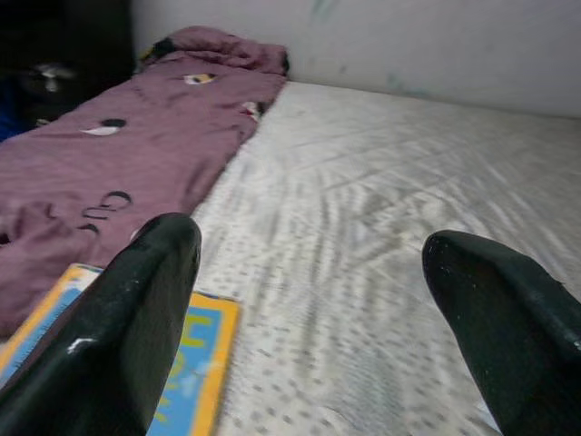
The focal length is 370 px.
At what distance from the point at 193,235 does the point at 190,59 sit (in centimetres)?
133.6

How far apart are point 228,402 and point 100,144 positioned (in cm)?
56.9

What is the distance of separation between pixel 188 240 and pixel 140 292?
1.15 inches

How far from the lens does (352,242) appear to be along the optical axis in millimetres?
547

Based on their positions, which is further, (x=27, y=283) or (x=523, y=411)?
(x=27, y=283)

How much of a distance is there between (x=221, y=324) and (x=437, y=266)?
0.324 m

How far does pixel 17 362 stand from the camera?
0.311 metres

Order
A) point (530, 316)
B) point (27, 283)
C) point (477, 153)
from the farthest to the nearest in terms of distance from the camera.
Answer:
point (477, 153) > point (27, 283) > point (530, 316)

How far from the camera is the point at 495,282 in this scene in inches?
2.83

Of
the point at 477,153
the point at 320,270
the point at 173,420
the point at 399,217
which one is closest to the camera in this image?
the point at 173,420

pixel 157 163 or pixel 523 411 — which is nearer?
pixel 523 411

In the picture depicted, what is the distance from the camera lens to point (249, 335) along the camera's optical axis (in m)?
0.388

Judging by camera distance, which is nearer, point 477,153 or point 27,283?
point 27,283

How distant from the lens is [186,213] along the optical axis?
1.785 feet

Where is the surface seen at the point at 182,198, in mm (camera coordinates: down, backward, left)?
(-29, -556, 168)

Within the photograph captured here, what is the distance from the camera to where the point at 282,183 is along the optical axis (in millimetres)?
687

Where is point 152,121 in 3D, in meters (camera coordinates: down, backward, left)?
(-0.216, -0.827, 0.315)

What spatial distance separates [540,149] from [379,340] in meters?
0.925

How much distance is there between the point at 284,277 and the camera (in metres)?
0.470

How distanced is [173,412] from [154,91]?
2.903 ft

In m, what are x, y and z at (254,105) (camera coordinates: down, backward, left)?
(-0.289, -0.958, 0.101)

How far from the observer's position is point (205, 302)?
0.401 metres

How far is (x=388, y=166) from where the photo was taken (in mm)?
800
